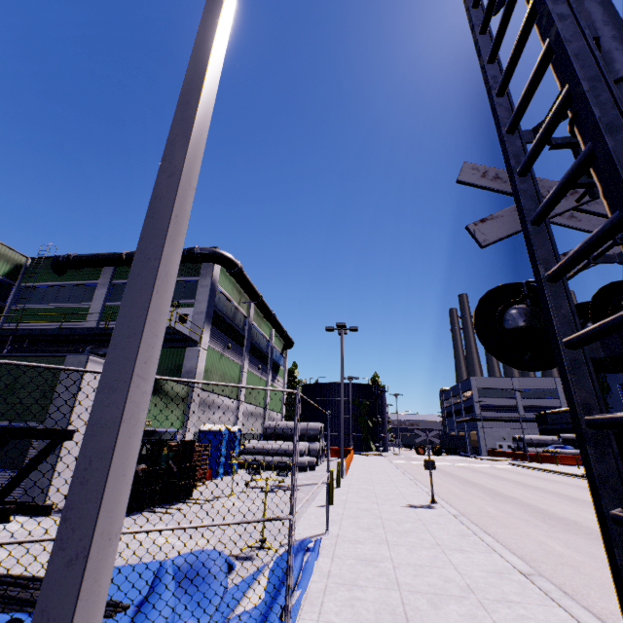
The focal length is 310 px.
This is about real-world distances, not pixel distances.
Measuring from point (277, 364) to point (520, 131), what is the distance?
38583 millimetres

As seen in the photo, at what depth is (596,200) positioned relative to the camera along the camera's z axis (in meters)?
2.57

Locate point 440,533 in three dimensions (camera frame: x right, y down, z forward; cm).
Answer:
(357, 616, 862)

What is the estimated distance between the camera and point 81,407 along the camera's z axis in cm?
1133

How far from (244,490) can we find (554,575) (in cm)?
1217

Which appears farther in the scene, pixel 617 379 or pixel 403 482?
pixel 617 379

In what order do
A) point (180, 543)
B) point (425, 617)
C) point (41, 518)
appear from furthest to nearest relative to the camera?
point (41, 518) > point (180, 543) > point (425, 617)

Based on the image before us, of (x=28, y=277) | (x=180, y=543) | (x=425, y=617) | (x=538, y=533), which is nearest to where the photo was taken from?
(x=425, y=617)

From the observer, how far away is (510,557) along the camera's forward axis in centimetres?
699

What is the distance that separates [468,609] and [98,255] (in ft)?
86.0

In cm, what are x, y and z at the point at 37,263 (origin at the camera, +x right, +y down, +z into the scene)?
(-2128, -374, 2419)

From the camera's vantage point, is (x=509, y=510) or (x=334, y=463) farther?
(x=334, y=463)

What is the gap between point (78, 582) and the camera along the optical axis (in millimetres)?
1211

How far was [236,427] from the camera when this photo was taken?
20750 mm

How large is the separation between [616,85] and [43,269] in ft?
107

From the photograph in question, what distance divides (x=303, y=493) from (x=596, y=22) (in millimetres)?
16695

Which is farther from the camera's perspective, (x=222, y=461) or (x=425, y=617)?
(x=222, y=461)

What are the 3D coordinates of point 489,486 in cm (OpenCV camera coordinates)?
(1153, 1134, 2022)

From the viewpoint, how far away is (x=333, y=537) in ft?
26.2

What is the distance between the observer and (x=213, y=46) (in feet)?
8.10

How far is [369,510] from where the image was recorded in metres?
11.1

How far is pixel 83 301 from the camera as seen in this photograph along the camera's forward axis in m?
23.1

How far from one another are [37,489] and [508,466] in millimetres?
43900
